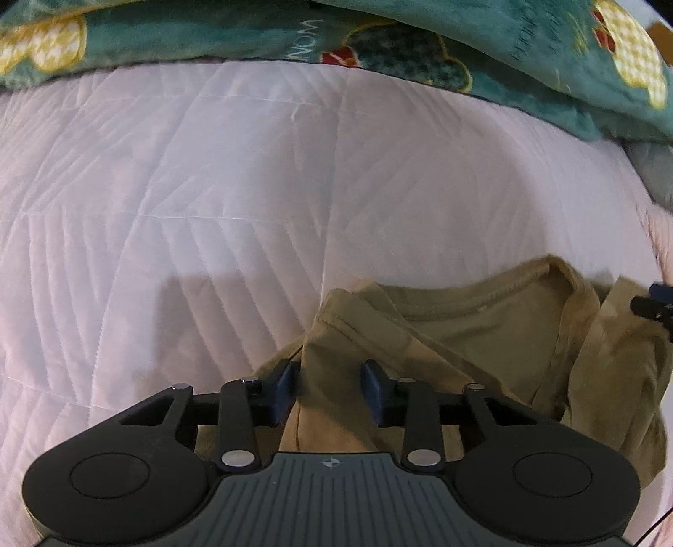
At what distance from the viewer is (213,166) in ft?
0.675

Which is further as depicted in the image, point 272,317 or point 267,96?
point 267,96

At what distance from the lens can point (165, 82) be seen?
22.6cm

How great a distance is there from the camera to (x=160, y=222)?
0.602 ft

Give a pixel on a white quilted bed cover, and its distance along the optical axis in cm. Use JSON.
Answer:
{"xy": [210, 189], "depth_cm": 19.9}

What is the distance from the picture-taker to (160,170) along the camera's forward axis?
7.71 inches

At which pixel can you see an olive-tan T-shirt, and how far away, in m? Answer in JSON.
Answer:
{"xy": [483, 332], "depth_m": 0.208}

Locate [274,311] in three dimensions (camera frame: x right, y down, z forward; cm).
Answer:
(-3.4, 1.1, 18.2)

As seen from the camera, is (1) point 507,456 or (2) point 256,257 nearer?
(1) point 507,456

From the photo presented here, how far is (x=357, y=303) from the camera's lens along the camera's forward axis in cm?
16.0

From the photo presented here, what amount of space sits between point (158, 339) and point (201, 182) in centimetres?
11.2

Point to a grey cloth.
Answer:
(652, 168)

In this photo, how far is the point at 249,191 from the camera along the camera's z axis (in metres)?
0.205

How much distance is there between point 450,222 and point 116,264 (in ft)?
0.802

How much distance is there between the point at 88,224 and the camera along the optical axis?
17.1 cm

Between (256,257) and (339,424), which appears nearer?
(339,424)

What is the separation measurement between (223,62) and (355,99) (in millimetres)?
145

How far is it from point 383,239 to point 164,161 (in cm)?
17.4

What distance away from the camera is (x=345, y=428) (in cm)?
14.5

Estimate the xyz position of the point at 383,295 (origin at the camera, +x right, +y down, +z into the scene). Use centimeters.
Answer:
(2.8, 0.1, 17.5)
